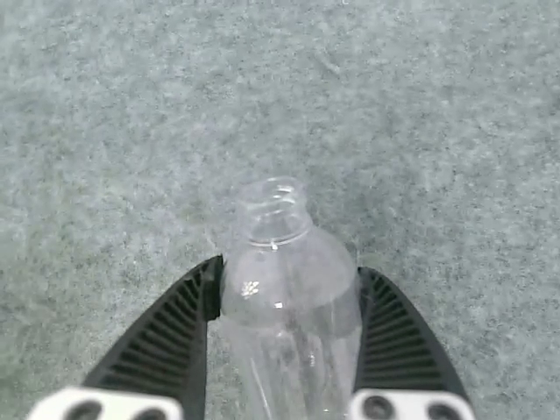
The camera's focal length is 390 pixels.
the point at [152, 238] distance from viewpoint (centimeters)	23
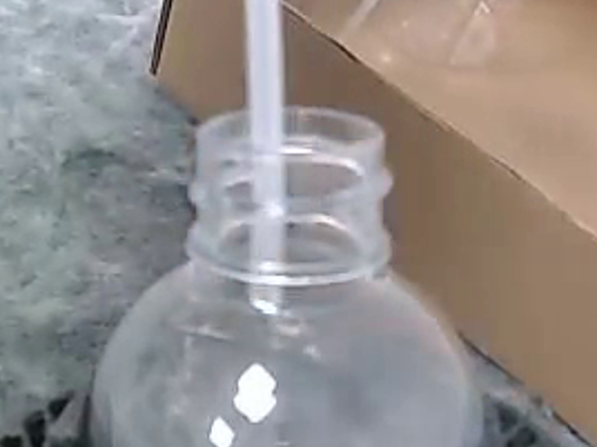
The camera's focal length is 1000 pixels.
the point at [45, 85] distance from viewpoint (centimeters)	25
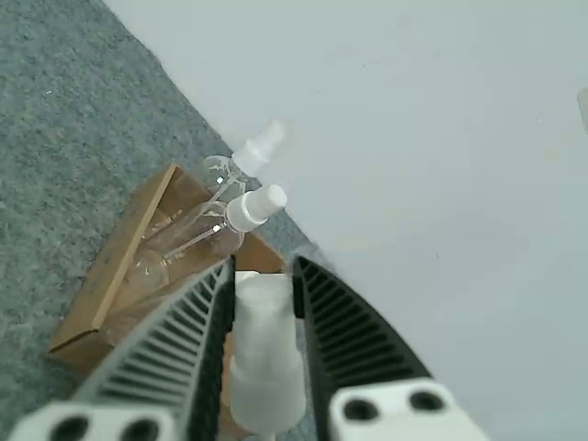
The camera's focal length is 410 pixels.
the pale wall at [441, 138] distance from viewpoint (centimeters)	44
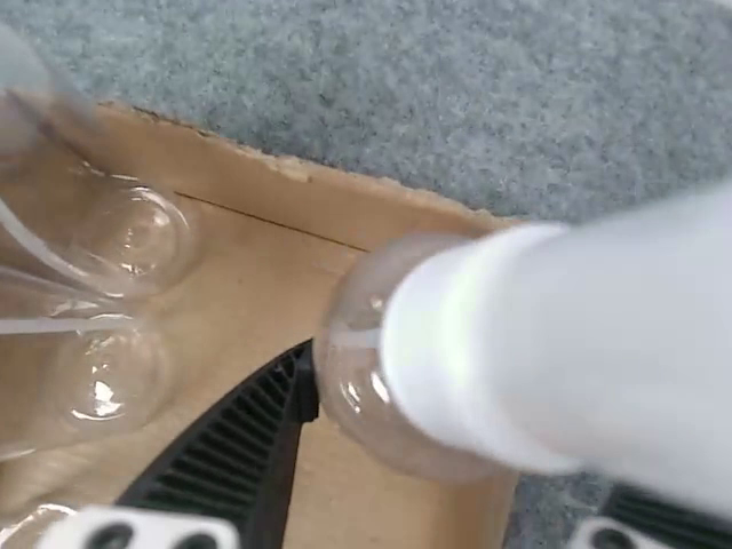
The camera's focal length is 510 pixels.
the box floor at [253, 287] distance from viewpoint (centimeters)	17
